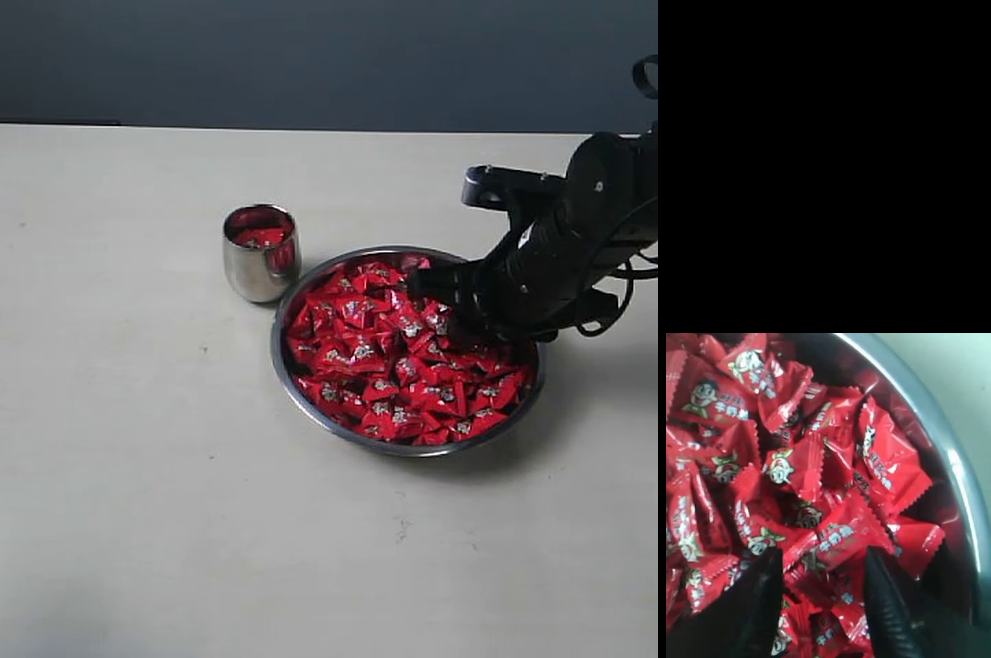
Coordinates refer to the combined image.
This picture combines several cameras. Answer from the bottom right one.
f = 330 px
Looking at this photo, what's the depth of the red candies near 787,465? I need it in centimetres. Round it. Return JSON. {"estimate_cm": 13}
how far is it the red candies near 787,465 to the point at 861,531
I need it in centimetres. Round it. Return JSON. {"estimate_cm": 4}
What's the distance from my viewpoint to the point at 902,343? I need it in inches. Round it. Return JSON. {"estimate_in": 6}
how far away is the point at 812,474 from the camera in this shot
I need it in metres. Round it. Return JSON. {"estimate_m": 0.13}
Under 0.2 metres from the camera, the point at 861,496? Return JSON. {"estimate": true}
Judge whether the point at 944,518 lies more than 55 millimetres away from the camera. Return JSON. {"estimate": true}
